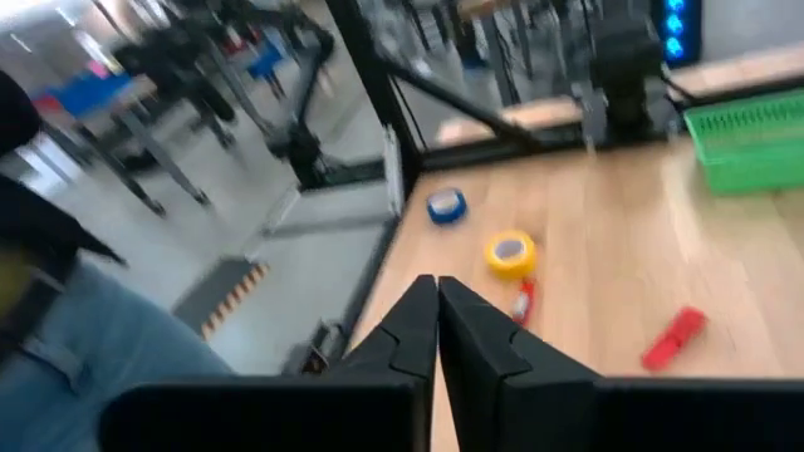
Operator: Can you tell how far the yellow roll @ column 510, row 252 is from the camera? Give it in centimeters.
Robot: 52.3
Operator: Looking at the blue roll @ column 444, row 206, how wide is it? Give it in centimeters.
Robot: 5.7
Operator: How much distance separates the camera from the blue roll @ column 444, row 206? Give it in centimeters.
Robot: 62.7
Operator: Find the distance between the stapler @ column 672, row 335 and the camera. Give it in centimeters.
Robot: 36.6
